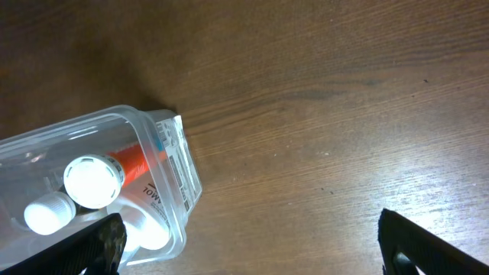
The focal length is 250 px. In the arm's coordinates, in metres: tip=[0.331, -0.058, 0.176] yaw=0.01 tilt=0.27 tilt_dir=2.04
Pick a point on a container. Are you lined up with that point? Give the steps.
Container: pixel (38, 153)
Going straight down, the gripper lands at: (264, 137)
Offset right in the image ≈ -0.290 m
Offset up in the image ≈ -0.029 m
Image right, in the arm's axes = (cos(yaw), sin(yaw)) = (cos(0.01), sin(0.01)) = (1.000, 0.010)
Image up, in the arm's axes = (-sin(yaw), cos(yaw)) = (-0.010, 1.000)
Move = offset right × image right + offset up × image up = -0.290 × (1.000, 0.010) + (-0.029) × (-0.010, 1.000) = (-0.290, -0.032) m
Target = tip + move = (0.331, -0.058) + (-0.290, -0.032) = (0.041, -0.090) m
Length of the move = √((-0.290)² + (-0.032)²) = 0.292 m
Lined up (within 0.02 m)? 0.292 ≥ 0.02, so no
